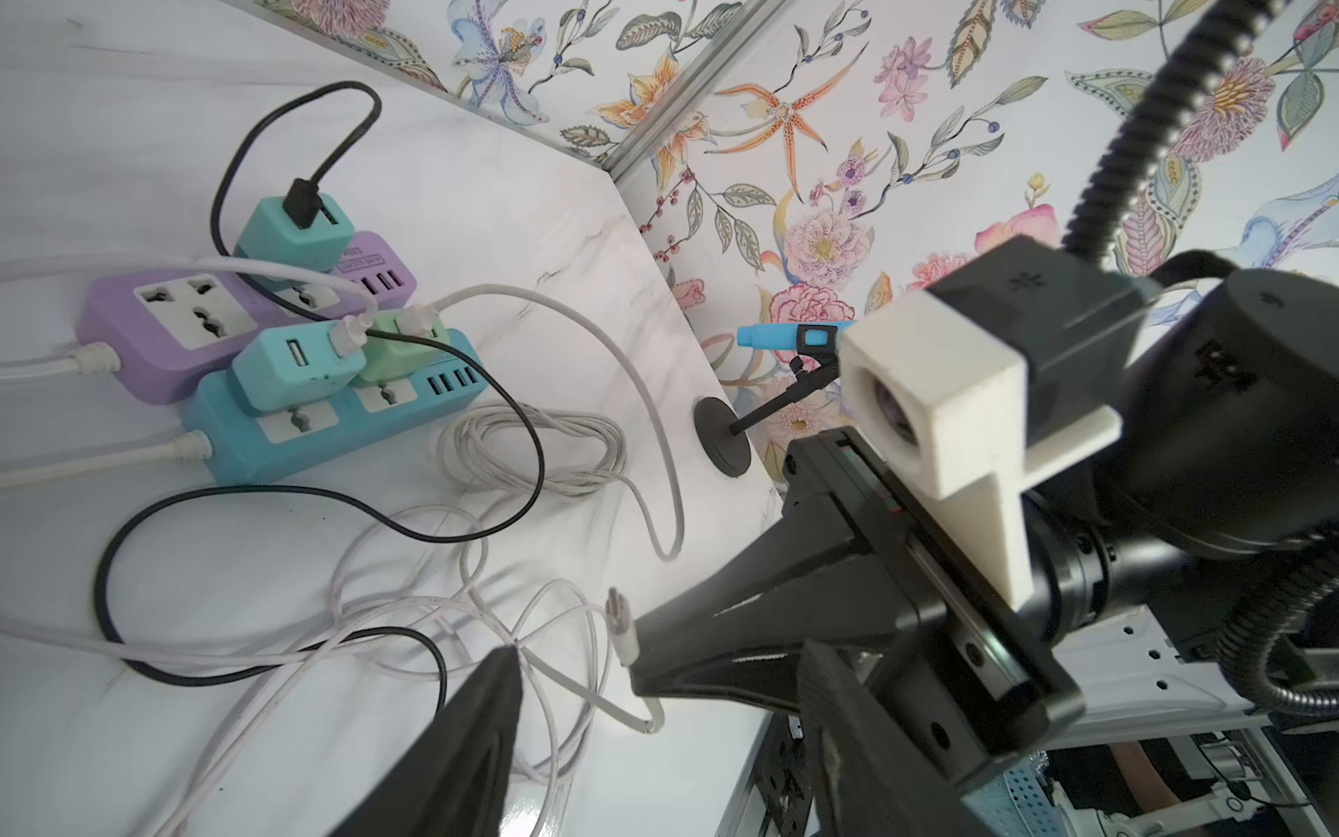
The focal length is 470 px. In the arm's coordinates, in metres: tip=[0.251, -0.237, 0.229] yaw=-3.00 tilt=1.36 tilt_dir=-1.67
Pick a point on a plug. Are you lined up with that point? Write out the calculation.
Plug: pixel (290, 367)
Spot straight below the gripper: (288, 798)
Error right in the picture ≈ -0.089 m
Error up in the picture ≈ 0.127 m
Picture right, in the arm's axes = (cos(yaw), sin(yaw)) = (cos(-3.00), sin(-3.00)) = (-0.990, -0.141)
Picture up, in the arm's axes = (-sin(yaw), cos(yaw)) = (0.141, -0.990)
Move = error right × picture right + error up × picture up = -0.089 × (-0.990, -0.141) + 0.127 × (0.141, -0.990) = (0.106, -0.113) m
Goal = tip + move = (0.251, -0.237) + (0.106, -0.113) = (0.357, -0.350) m
Distance to move = √(0.106² + (-0.113)²) = 0.155 m
Lined up (within 0.02 m)? 0.155 ≥ 0.02, so no
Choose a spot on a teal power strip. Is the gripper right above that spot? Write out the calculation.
Teal power strip: pixel (272, 446)
Spot straight below the gripper: (288, 798)
Error right in the picture ≈ -0.078 m
Error up in the picture ≈ 0.118 m
Picture right, in the arm's axes = (cos(yaw), sin(yaw)) = (cos(-3.00), sin(-3.00)) = (-0.990, -0.141)
Picture up, in the arm's axes = (-sin(yaw), cos(yaw)) = (0.141, -0.990)
Move = error right × picture right + error up × picture up = -0.078 × (-0.990, -0.141) + 0.118 × (0.141, -0.990) = (0.094, -0.106) m
Goal = tip + move = (0.251, -0.237) + (0.094, -0.106) = (0.345, -0.343) m
Distance to move = √(0.094² + (-0.106)²) = 0.142 m
Lined up (within 0.02 m)? 0.142 ≥ 0.02, so no
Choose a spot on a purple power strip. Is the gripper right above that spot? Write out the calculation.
Purple power strip: pixel (178, 321)
Spot straight below the gripper: (288, 798)
Error right in the picture ≈ -0.137 m
Error up in the picture ≈ 0.152 m
Picture right, in the arm's axes = (cos(yaw), sin(yaw)) = (cos(-3.00), sin(-3.00)) = (-0.990, -0.141)
Picture up, in the arm's axes = (-sin(yaw), cos(yaw)) = (0.141, -0.990)
Move = error right × picture right + error up × picture up = -0.137 × (-0.990, -0.141) + 0.152 × (0.141, -0.990) = (0.157, -0.131) m
Goal = tip + move = (0.251, -0.237) + (0.157, -0.131) = (0.408, -0.368) m
Distance to move = √(0.157² + (-0.131)²) = 0.204 m
Lined up (within 0.02 m)? 0.204 ≥ 0.02, so no
